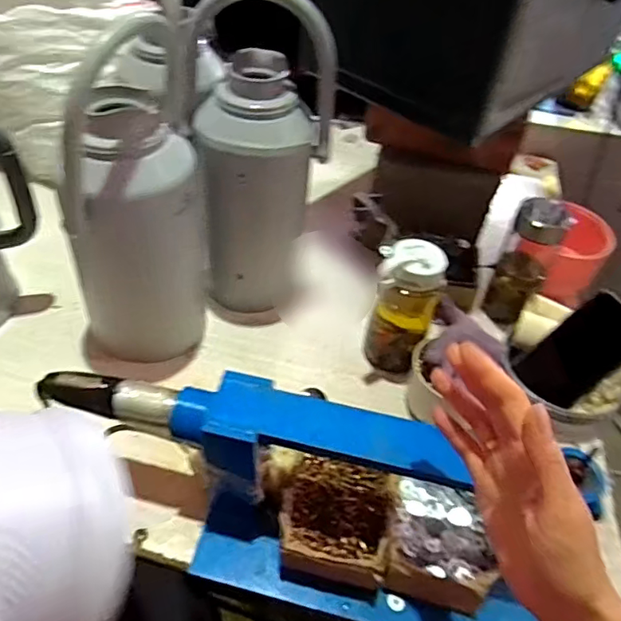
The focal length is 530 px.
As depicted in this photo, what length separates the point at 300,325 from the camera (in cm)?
83.6

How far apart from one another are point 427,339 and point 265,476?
288 mm

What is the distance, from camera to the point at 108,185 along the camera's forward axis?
539mm

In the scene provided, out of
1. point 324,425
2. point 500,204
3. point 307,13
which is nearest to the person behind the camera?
point 324,425

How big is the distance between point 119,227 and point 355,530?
0.406 meters

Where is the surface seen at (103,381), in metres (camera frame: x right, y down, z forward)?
(-0.208, 0.069, 0.539)

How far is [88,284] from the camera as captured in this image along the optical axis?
0.671m

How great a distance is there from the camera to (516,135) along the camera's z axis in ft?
2.431

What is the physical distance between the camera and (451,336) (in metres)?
0.709

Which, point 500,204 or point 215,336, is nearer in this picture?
point 215,336

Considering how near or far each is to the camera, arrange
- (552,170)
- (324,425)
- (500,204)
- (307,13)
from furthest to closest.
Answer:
(500,204), (552,170), (307,13), (324,425)

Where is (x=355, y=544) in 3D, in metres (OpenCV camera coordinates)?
(0.044, 0.231, 0.558)

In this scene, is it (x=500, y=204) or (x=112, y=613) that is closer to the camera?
(x=112, y=613)

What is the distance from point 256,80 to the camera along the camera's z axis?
2.039ft

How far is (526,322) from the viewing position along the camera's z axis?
0.751 metres

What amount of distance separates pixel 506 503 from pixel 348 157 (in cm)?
88.8

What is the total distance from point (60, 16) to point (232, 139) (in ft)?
1.570

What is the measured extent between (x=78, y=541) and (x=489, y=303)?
2.252 ft

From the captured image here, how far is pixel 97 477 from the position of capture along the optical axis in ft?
1.181

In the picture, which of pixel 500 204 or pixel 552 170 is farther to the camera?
pixel 500 204

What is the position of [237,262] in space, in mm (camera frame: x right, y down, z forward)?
(-108, -72, 773)

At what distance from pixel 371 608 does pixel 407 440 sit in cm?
18.7

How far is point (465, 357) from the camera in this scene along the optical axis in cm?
37.9
